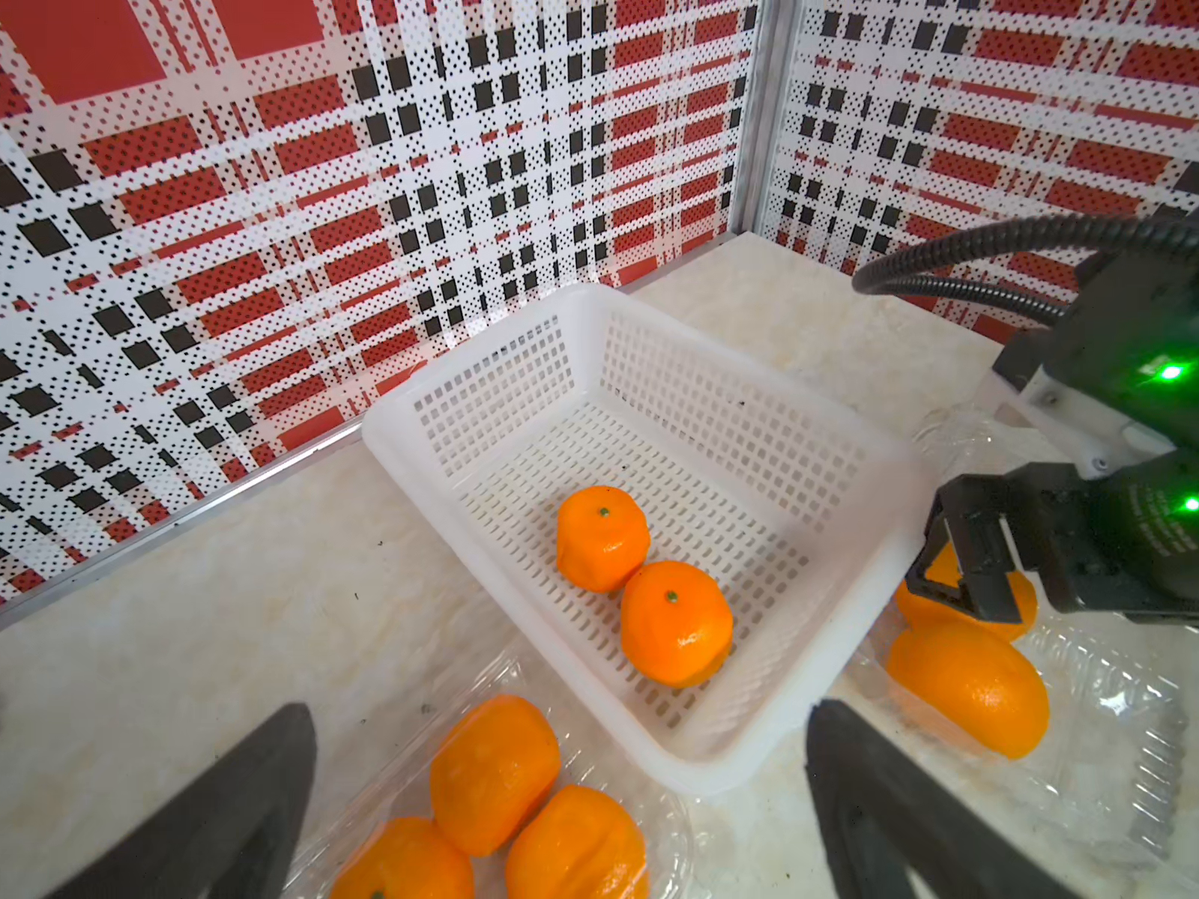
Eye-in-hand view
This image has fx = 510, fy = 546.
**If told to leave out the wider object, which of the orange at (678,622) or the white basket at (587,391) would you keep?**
The orange.

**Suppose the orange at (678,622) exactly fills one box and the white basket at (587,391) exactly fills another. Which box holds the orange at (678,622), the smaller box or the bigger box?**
The smaller box.

